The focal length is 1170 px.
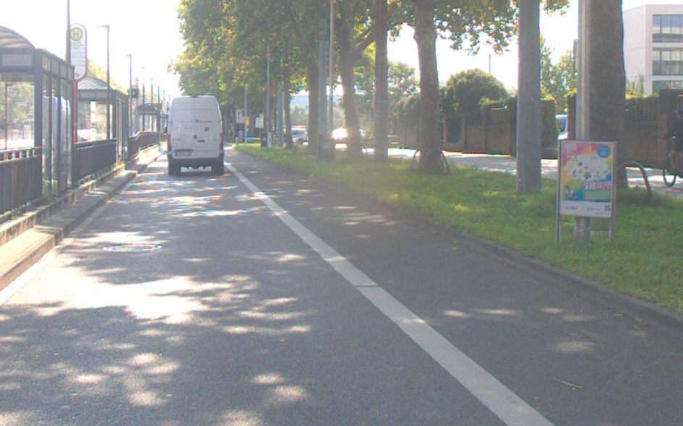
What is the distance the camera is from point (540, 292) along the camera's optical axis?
11260 millimetres

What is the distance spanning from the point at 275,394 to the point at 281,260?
7033 millimetres

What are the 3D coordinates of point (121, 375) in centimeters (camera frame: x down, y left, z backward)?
(99, 140, -740)

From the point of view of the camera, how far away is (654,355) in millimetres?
8206

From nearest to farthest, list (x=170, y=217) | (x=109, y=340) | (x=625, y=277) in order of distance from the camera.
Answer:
(x=109, y=340)
(x=625, y=277)
(x=170, y=217)

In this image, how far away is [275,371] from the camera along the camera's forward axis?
24.6ft

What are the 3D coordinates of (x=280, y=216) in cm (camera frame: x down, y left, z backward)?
(6, 107, -2018)

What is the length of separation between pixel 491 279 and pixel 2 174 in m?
6.98

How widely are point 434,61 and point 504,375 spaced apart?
27.3 m

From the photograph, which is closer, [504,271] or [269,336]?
[269,336]

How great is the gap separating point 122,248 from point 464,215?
5.39 m

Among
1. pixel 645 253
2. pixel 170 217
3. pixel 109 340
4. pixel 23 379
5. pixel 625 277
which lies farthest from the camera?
pixel 170 217

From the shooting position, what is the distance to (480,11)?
171 ft

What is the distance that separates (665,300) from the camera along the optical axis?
9.97 metres

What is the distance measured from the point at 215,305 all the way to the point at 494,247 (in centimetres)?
496

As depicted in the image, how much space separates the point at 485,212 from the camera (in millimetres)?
18996

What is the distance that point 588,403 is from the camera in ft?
22.2

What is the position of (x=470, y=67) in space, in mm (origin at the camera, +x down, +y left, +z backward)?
(-8000, -7388, -67670)

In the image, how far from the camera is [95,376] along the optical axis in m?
7.36

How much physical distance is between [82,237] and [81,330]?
8.42 meters

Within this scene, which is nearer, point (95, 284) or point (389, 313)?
point (389, 313)

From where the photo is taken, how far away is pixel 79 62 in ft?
94.5

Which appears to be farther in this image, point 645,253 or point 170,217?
point 170,217
